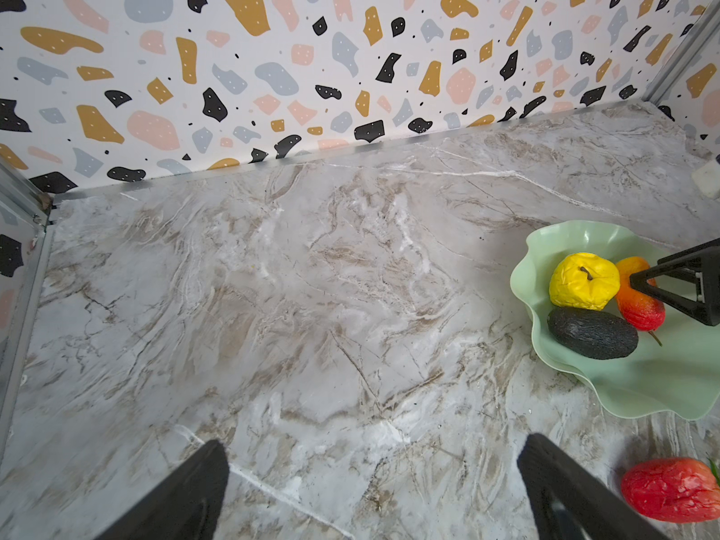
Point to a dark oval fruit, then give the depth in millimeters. (x=591, y=334), 312 mm
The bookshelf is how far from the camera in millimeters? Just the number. not found
